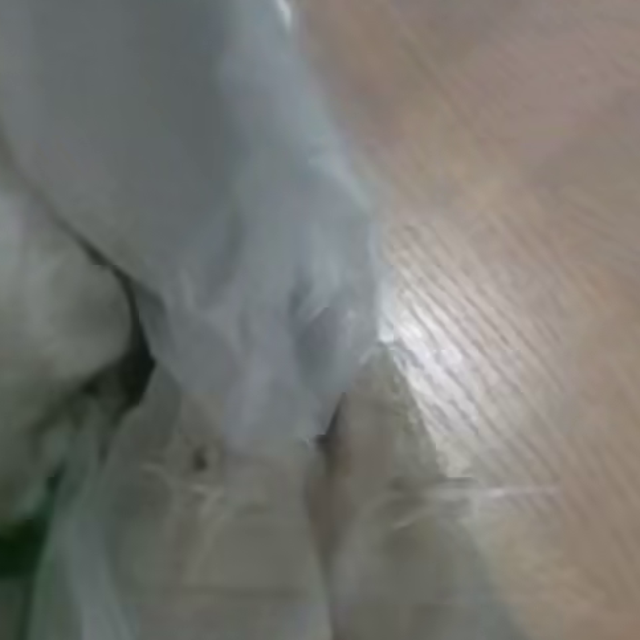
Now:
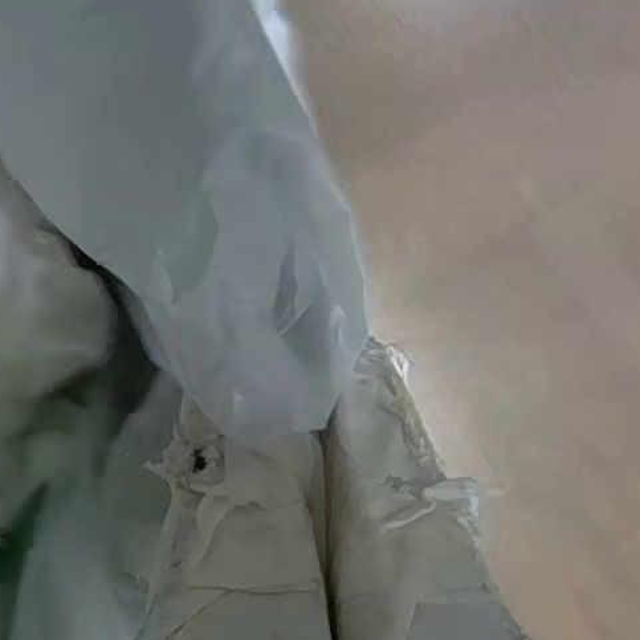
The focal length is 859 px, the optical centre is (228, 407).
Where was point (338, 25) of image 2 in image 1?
out of view
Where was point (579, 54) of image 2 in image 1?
out of view
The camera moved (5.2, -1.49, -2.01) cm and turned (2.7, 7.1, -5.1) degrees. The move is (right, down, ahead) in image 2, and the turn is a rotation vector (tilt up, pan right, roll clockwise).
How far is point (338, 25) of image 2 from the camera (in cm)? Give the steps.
Match in image 1: out of view, so can't triangulate
Depth ≈ 40.7 cm
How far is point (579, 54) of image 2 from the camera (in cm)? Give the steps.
Match in image 1: out of view, so can't triangulate
Depth ≈ 43.5 cm
